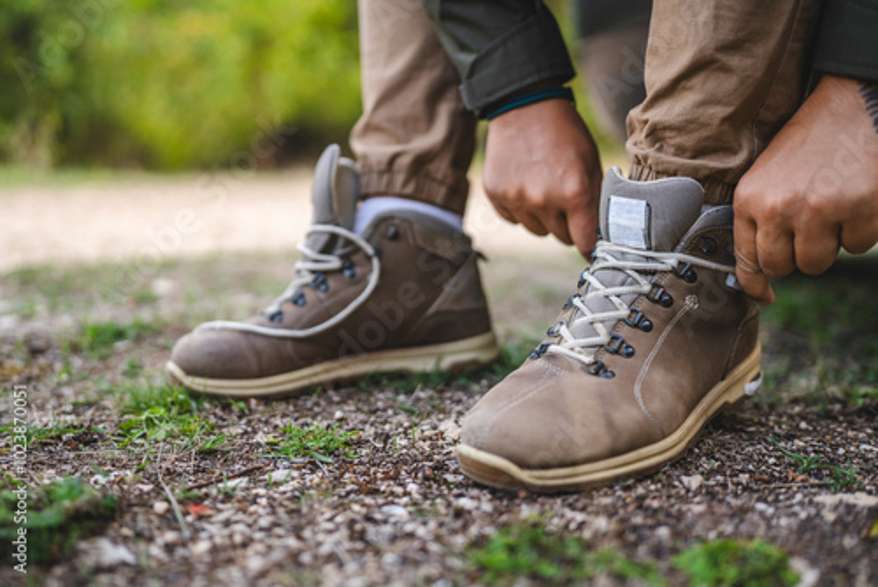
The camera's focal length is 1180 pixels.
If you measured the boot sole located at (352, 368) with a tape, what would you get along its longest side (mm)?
That's around 286 millimeters.
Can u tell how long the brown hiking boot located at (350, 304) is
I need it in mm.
281 millimeters or so.
